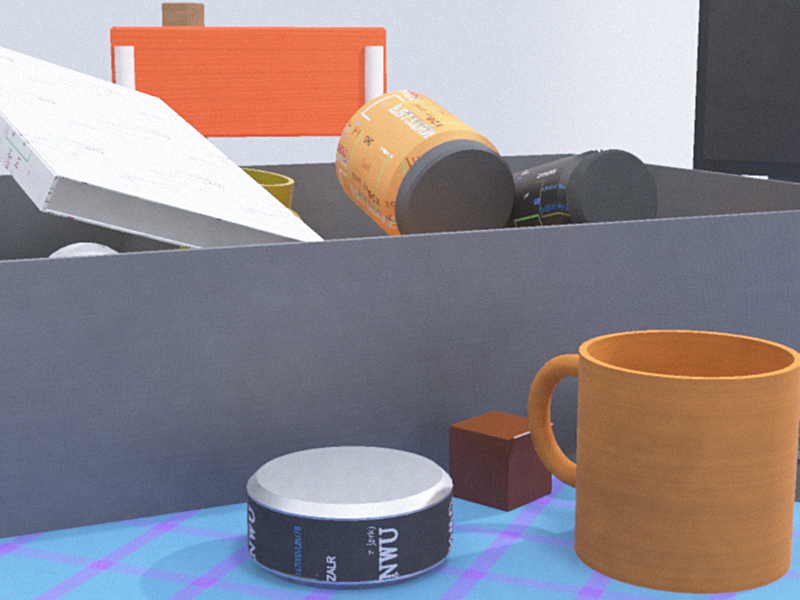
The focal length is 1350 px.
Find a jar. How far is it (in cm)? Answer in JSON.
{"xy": [422, 168], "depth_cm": 83.5}
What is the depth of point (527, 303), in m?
0.673
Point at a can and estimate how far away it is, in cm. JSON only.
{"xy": [349, 517], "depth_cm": 51.7}
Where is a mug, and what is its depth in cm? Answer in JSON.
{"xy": [679, 457], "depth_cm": 51.5}
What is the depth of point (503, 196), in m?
0.870
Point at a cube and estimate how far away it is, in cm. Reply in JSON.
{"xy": [496, 462], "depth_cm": 61.5}
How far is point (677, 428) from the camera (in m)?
0.513
